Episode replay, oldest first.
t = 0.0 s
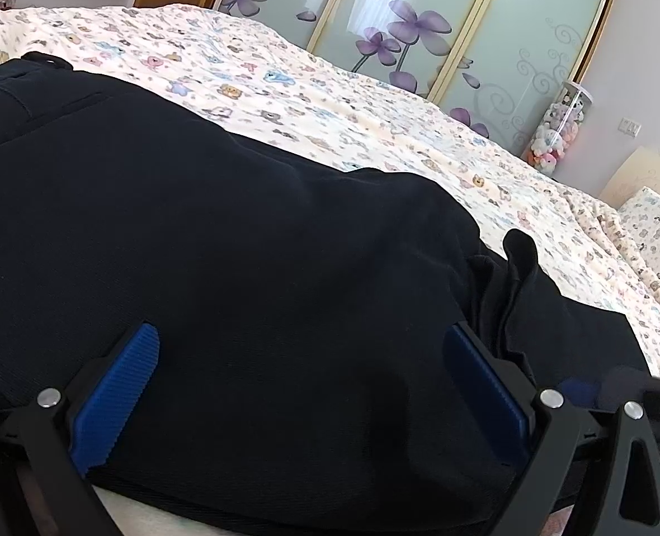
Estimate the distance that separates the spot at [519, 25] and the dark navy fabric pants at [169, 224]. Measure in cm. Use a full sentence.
A string stretched from the spot at [519, 25] to the dark navy fabric pants at [169, 224] would measure 248.2 cm.
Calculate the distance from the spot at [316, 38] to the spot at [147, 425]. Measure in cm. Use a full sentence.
The direct distance between the spot at [316, 38] and the spot at [147, 425] works out to 225.2 cm.
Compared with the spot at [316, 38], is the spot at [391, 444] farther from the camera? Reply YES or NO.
NO
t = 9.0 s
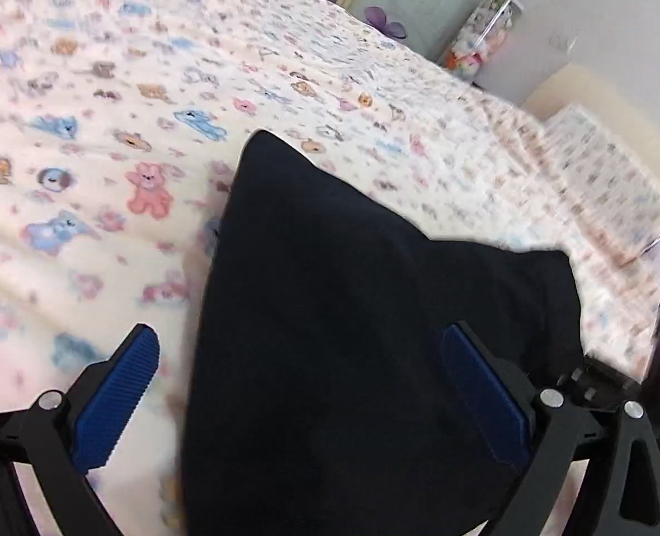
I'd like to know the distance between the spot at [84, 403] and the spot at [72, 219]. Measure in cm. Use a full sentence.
The direct distance between the spot at [84, 403] and the spot at [72, 219] works out to 14.6 cm.
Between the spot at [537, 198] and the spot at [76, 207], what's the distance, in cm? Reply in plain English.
Straight-line distance, the spot at [537, 198] to the spot at [76, 207]: 89.0 cm.
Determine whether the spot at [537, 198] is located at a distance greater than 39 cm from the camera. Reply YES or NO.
YES
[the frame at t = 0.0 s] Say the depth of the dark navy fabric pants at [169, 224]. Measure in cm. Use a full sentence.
In camera coordinates, the dark navy fabric pants at [169, 224] have a depth of 13.8 cm.
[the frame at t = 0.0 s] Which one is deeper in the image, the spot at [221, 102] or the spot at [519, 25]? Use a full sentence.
Seen from the camera, of the spot at [519, 25] and the spot at [221, 102] the further one is the spot at [519, 25].
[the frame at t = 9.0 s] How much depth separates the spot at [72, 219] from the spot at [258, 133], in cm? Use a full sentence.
The camera's distance to the spot at [258, 133] is greater than its distance to the spot at [72, 219] by 6.8 cm.
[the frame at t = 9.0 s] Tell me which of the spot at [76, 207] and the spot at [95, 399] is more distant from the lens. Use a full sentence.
Between the spot at [76, 207] and the spot at [95, 399], the greater distance from the camera belongs to the spot at [76, 207].
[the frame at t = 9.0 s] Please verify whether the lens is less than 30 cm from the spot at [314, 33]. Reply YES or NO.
NO
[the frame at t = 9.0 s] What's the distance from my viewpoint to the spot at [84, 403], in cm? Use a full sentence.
Looking through the camera, the spot at [84, 403] is about 6.2 cm away.
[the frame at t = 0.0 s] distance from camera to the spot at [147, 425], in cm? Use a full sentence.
From the look of it, the spot at [147, 425] is 8.8 cm from the camera.
